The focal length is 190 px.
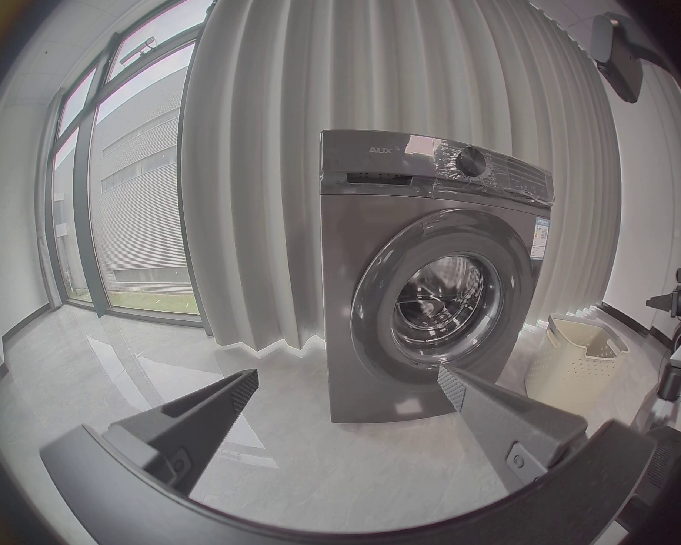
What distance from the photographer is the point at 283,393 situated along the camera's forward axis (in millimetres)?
696

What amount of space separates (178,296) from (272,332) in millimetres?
894

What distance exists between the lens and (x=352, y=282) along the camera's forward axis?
39.2 cm

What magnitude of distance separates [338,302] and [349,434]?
19.72 inches

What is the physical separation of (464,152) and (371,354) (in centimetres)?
45.9

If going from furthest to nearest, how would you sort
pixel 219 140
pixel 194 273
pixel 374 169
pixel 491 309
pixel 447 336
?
pixel 194 273, pixel 219 140, pixel 447 336, pixel 491 309, pixel 374 169

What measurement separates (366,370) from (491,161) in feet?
1.877

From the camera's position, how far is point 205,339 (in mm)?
990

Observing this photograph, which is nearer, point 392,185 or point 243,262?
point 392,185

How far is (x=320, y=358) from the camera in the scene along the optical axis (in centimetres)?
90.5

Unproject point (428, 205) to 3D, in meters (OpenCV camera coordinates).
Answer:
(0.167, -0.129, 0.337)

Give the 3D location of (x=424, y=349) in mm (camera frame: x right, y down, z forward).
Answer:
(227, 209, 474)

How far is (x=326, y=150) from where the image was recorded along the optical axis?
0.310m

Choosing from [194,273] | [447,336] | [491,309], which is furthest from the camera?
[194,273]

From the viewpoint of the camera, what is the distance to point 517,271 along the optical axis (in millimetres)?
379

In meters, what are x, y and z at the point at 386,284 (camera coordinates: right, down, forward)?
(0.089, 0.024, 0.365)

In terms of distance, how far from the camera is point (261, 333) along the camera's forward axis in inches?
35.97

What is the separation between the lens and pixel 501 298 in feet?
1.336

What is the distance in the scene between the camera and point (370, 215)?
1.142 feet

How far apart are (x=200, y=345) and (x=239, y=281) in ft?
1.824

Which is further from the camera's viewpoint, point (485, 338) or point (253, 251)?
point (253, 251)

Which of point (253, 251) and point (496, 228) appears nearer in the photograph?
point (496, 228)

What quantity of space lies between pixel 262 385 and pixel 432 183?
0.927 m
